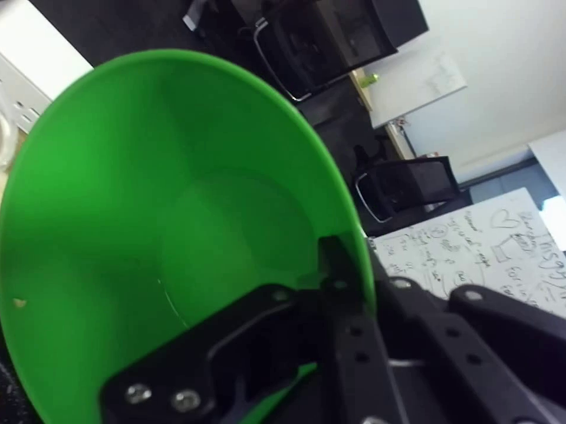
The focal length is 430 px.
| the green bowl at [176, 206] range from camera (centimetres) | 21.9 |
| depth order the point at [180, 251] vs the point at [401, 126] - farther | point at [401, 126] |
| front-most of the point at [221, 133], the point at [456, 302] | point at [456, 302] |
